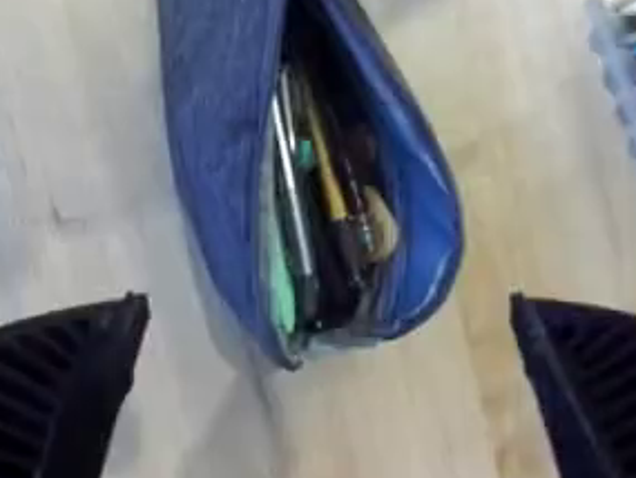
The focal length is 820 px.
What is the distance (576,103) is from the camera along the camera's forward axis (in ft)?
1.78

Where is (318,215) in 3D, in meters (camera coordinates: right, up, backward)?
(0.000, 0.012, -0.416)

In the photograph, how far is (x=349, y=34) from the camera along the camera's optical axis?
1.193 ft

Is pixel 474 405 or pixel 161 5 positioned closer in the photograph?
pixel 161 5

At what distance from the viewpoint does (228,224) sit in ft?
1.25

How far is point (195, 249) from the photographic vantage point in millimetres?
421

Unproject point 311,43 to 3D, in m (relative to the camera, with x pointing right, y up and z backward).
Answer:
(-0.003, 0.094, -0.395)

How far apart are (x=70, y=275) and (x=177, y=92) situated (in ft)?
0.34

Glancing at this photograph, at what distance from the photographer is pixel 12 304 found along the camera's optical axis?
1.250ft

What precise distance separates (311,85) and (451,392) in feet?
0.67

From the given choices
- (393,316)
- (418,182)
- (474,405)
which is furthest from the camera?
(474,405)

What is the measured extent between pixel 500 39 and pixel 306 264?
216 mm

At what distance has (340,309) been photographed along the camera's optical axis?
424mm

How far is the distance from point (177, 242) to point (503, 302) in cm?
20.9

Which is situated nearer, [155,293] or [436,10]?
[155,293]

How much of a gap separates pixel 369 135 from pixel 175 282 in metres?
0.12

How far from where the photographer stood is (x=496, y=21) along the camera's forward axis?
51.7 cm

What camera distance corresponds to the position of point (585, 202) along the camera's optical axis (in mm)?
540

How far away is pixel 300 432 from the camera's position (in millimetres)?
440

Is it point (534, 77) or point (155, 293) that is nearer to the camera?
point (155, 293)

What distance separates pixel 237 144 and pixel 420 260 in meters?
0.10

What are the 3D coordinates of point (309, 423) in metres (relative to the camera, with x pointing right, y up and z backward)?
(-0.005, -0.100, -0.442)

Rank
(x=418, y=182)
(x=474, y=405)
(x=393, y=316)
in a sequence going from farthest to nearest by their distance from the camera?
(x=474, y=405) → (x=393, y=316) → (x=418, y=182)
